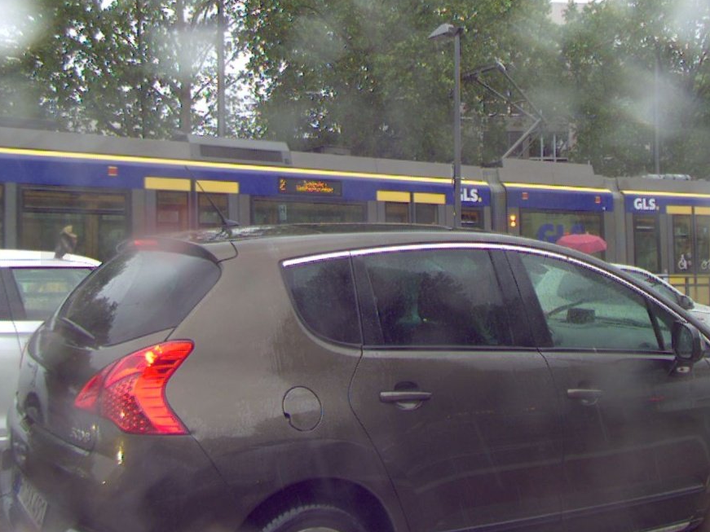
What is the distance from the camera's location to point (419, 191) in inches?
579

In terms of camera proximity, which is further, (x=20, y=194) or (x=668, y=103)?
(x=668, y=103)

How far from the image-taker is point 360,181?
1403cm

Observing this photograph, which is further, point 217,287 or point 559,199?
point 559,199

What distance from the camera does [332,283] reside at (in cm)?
277

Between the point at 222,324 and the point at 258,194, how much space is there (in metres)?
10.4

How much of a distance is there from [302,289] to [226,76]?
126 ft

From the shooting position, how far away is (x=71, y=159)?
1127 centimetres

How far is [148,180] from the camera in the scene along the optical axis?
11895 millimetres

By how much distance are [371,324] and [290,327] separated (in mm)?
298

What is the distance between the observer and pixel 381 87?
29.8 metres

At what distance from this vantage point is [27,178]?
35.9 feet

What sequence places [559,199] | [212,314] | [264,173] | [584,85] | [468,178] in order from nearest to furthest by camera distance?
[212,314]
[264,173]
[468,178]
[559,199]
[584,85]

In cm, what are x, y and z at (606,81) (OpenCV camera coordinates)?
(1396, -994, 4549)

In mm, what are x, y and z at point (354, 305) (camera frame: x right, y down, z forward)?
(-7, 141, 2973)

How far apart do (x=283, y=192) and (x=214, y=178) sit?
127cm

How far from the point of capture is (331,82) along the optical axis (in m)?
35.8

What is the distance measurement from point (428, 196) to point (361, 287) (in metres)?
11.9

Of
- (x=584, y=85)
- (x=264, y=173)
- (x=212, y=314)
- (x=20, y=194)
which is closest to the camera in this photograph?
(x=212, y=314)

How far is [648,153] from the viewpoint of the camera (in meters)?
46.2

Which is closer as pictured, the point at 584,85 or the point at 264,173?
the point at 264,173

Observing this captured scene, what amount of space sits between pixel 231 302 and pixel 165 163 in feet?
32.2

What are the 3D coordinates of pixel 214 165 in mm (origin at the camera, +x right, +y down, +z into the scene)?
(-2216, -1514, 12491)
